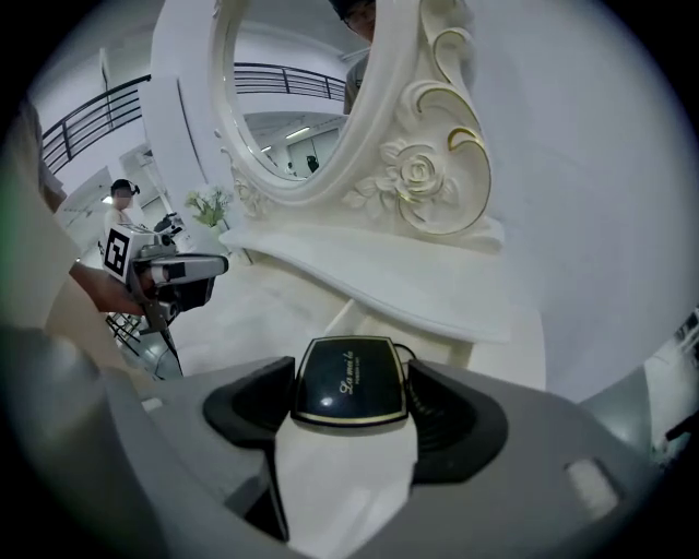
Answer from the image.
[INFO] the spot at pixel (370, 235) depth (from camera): 0.28m
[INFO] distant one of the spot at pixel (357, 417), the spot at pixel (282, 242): The spot at pixel (282, 242)
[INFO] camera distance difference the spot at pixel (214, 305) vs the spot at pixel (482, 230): 0.17m
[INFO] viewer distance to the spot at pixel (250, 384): 0.06m
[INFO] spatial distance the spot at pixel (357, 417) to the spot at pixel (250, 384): 0.06m
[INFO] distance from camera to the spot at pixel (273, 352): 0.23m
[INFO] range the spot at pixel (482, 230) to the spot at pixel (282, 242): 0.34m
